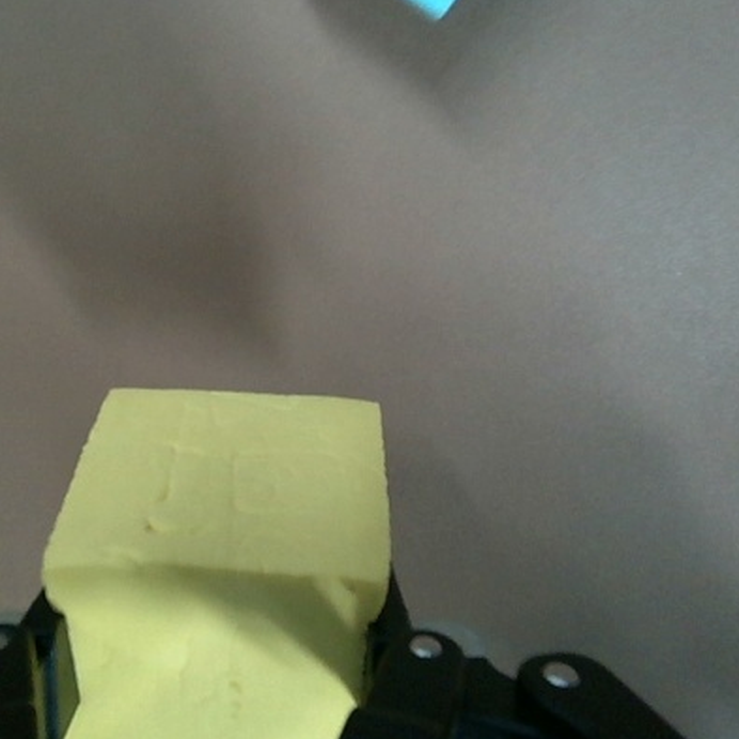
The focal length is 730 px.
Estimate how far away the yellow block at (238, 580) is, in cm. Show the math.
True size ≈ 5.8 cm
Edge pixels: (44, 580), (386, 580)
Size in the image = 386 − 44 = 342 px
Depth = focal length × true size / size in the image = 730 × 5.8 / 342 = 12.4 cm
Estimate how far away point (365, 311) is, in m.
0.265
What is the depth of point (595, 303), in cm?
24.9
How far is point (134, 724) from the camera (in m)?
0.135
